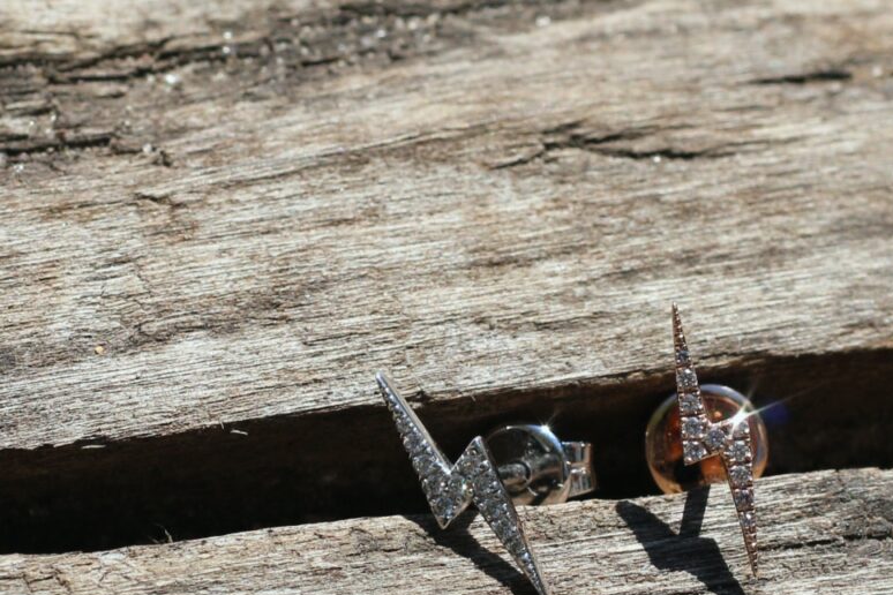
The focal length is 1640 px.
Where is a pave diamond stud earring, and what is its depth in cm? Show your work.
Location: (707, 441)
Endpoints: (673, 309), (756, 574)
Size in the image = √((756 − 673)² + (574 − 309)²) = 278 px
True size ≈ 1.2 cm
Distance = focal length × true size / size in the image = 1640 × 1.2 / 278 = 7.1 cm
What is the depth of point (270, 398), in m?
0.07
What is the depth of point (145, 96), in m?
0.08
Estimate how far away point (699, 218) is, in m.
0.08
